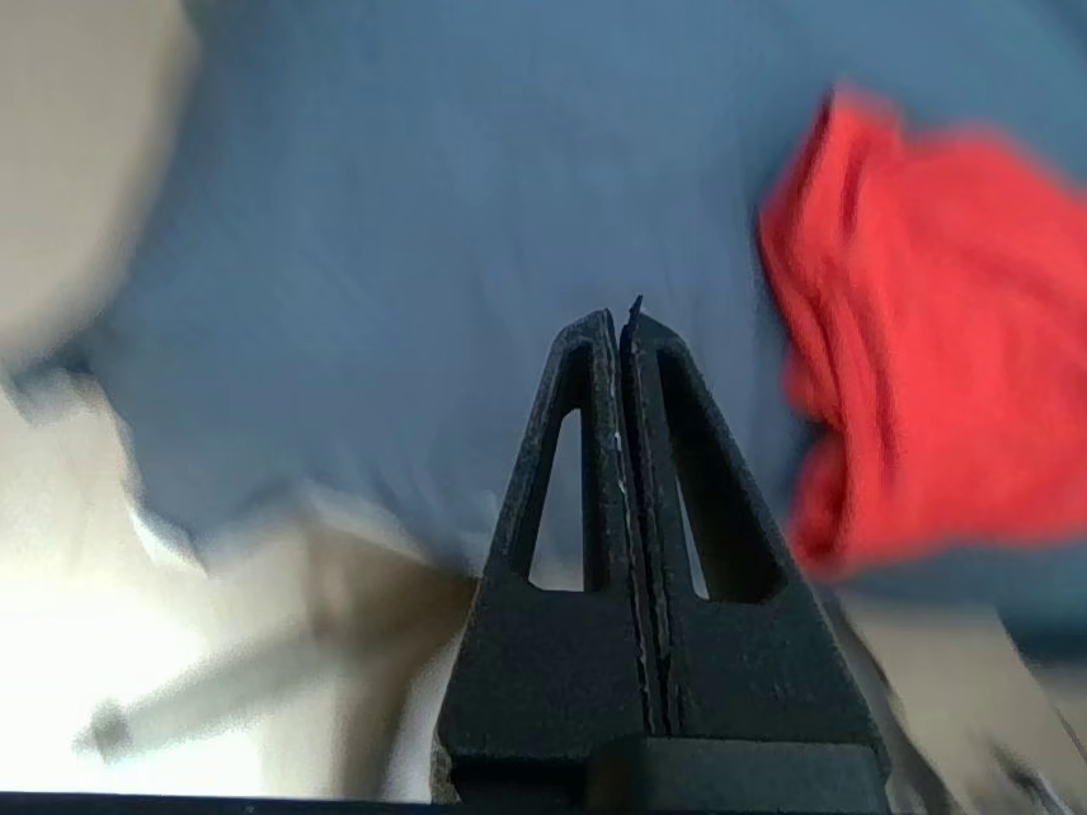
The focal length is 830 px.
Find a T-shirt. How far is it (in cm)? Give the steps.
Location: (1026, 359)
Endpoints: (1004, 140), (1061, 539)
Size in the image = √((1061 - 1004)² + (539 - 140)²) = 403 px
Real size ≈ 19.7 cm
Depth = focal length · real size / size in the image = 830 · 19.7 / 403 = 40.6 cm
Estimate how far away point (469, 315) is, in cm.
31.8
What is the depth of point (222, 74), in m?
0.304
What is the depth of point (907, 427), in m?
0.355
